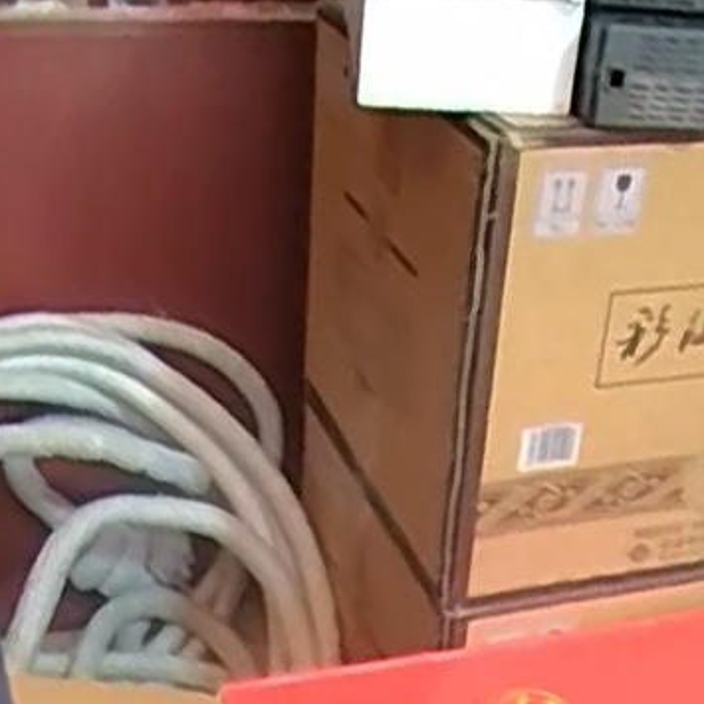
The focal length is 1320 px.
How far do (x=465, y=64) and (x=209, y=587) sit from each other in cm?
65.8

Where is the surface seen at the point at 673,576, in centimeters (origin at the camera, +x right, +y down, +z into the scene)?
(21.8, 15.2, 88.1)

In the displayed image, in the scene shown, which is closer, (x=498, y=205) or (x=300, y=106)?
(x=498, y=205)

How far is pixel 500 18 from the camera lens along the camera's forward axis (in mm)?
683

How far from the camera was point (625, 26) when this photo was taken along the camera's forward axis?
679 mm

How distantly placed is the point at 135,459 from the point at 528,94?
1.639 feet

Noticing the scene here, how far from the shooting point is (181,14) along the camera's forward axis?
103.4 cm

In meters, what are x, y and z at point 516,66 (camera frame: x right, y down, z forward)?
(0.086, -0.148, 0.694)

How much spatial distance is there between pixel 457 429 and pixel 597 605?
0.578 ft

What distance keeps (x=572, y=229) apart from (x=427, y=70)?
12.2 cm

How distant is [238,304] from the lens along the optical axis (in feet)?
3.595

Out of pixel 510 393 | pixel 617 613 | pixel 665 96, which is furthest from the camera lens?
pixel 617 613

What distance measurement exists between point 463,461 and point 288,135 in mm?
353

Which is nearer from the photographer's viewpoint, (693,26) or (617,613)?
(693,26)

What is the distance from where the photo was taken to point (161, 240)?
1094 millimetres

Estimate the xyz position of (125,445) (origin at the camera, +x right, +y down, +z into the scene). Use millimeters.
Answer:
(-178, 74, 1049)

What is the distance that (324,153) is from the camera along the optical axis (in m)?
0.962

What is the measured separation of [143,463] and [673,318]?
46.7 centimetres

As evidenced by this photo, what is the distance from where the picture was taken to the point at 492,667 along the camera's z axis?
83.7 centimetres

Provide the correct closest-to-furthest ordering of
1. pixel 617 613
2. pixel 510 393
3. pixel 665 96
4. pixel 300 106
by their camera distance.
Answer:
1. pixel 665 96
2. pixel 510 393
3. pixel 617 613
4. pixel 300 106

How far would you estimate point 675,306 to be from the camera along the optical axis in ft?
2.557

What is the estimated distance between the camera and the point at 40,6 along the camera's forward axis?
3.259 ft
